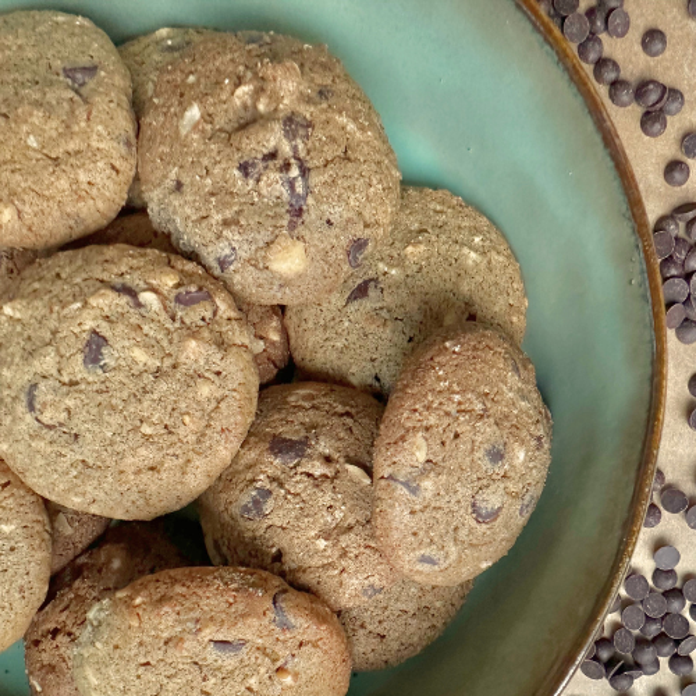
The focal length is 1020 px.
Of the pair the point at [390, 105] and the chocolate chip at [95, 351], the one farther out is the point at [390, 105].
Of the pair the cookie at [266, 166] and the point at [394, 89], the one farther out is the point at [394, 89].
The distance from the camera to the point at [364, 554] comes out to 26 cm.
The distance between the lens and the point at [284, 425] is 26 cm.
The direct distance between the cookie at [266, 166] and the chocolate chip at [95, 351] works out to 6 cm.
